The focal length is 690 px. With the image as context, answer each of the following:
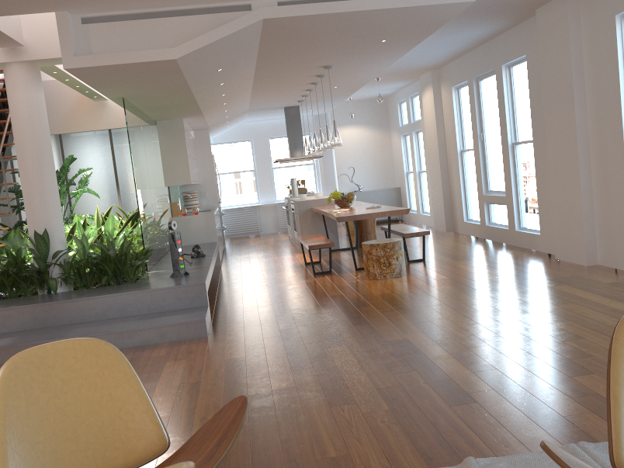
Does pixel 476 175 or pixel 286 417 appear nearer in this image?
pixel 286 417

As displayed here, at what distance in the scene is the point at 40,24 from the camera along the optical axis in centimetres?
652

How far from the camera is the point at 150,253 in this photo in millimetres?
7411

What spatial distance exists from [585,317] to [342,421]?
7.72 ft

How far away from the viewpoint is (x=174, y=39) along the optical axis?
5.70 m

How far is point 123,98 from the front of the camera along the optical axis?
24.3ft

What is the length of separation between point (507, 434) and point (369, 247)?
460 centimetres

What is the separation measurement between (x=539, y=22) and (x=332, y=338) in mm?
4350

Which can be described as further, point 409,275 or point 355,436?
point 409,275

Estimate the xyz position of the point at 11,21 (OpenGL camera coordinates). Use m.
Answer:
(-2.66, 1.88, -6.19)

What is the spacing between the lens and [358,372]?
4.18m

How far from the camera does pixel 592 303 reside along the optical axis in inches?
207

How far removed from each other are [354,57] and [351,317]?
3630 millimetres

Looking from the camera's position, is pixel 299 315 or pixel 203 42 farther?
pixel 299 315

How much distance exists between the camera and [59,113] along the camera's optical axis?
422 inches

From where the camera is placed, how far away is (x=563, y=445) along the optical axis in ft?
9.28

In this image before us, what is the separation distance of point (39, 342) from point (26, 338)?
275mm

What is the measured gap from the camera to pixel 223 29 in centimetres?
561

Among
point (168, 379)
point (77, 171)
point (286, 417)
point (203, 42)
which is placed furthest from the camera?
point (77, 171)

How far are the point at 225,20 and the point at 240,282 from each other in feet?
12.2

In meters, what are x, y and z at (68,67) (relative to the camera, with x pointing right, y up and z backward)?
(-1.92, 1.32, -5.50)

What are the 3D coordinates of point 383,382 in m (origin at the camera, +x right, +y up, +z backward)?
(0.41, -0.85, -3.95)

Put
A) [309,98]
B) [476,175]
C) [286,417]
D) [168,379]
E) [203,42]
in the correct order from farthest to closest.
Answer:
[309,98] → [476,175] → [203,42] → [168,379] → [286,417]
